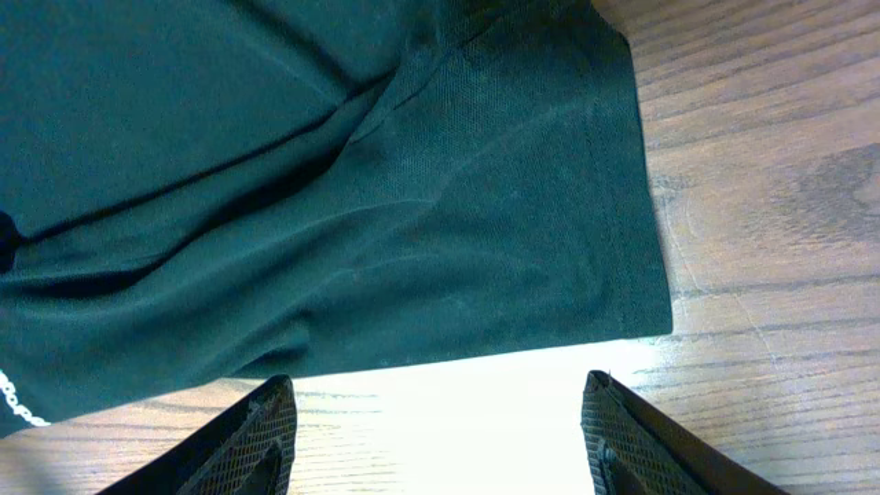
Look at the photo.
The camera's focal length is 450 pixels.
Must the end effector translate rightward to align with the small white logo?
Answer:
No.
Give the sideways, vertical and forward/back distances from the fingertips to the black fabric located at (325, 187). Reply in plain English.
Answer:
Reaching the black fabric located at (325, 187) means the fingers travel 5.4 centimetres to the left, 0.7 centimetres up and 13.5 centimetres forward.
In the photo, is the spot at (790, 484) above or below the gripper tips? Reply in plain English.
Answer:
In the photo, the spot at (790, 484) is below the gripper tips.
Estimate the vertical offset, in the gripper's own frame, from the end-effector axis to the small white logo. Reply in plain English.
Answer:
Seen from the wrist camera, the small white logo sits off the gripper axis vertically, at 17.4 centimetres down.
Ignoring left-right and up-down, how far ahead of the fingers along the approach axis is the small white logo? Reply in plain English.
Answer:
In the gripper's forward direction, the gap from the tips to the small white logo measures 16.8 centimetres.
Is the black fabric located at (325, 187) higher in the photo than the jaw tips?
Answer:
Yes.
